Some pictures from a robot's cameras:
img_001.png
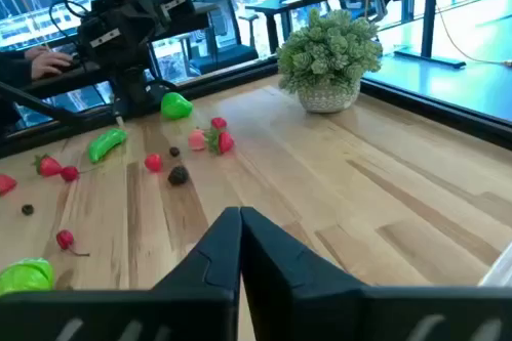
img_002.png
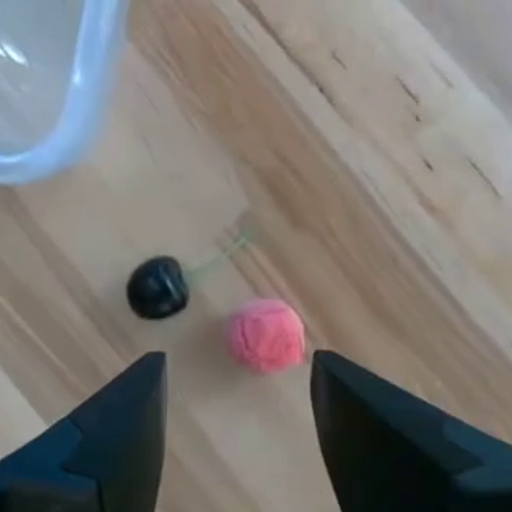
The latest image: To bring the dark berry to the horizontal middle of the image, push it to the right.
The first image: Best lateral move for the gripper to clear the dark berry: right.
